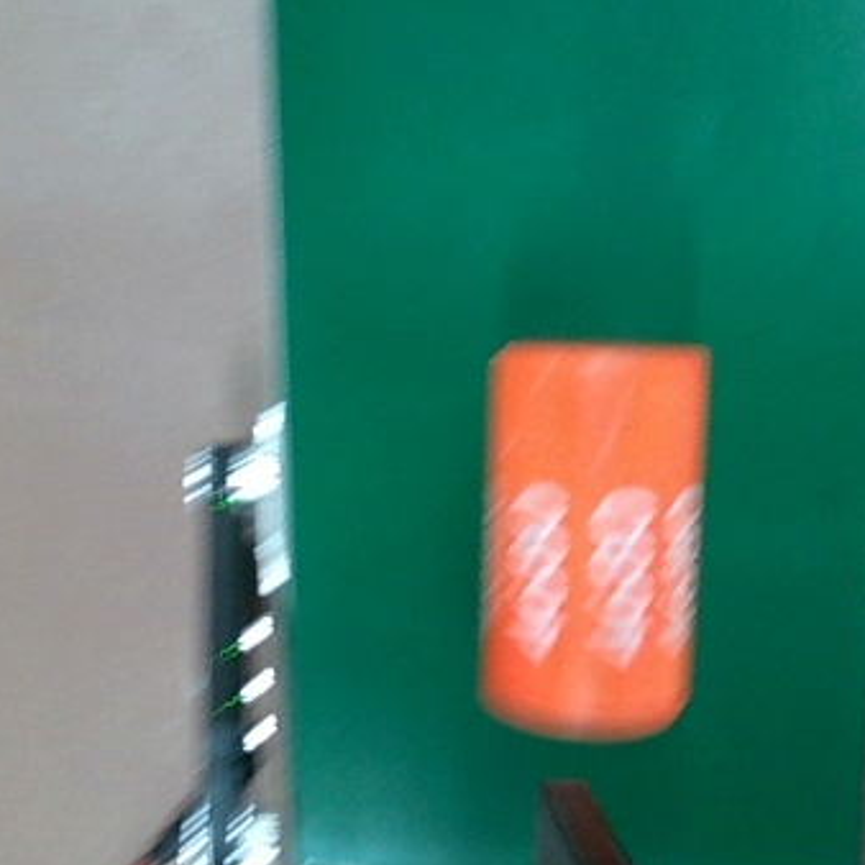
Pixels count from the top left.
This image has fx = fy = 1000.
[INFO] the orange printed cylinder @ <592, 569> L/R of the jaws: right
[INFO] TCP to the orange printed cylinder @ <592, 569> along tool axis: 5 centimetres
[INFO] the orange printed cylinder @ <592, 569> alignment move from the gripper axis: 7 centimetres to the right and 3 centimetres up
